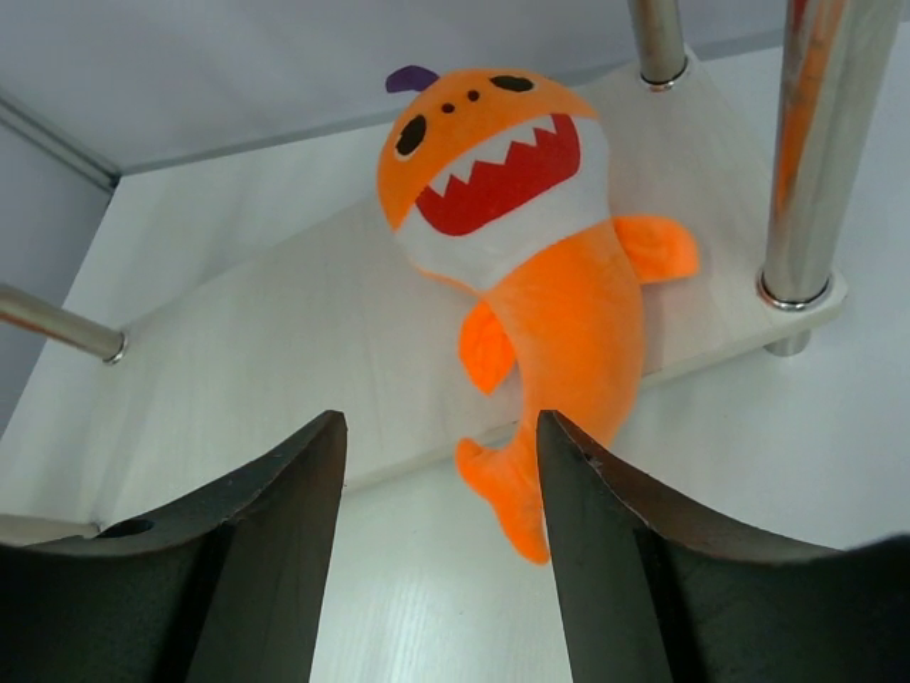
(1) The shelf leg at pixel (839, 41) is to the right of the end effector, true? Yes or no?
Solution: Yes
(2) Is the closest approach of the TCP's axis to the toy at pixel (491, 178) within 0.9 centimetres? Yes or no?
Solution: No
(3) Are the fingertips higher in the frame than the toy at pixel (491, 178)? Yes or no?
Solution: No
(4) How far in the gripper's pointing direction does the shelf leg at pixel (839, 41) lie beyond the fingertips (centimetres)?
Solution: 7.2 centimetres
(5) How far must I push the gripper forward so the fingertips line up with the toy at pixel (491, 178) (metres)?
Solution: 0.126 metres
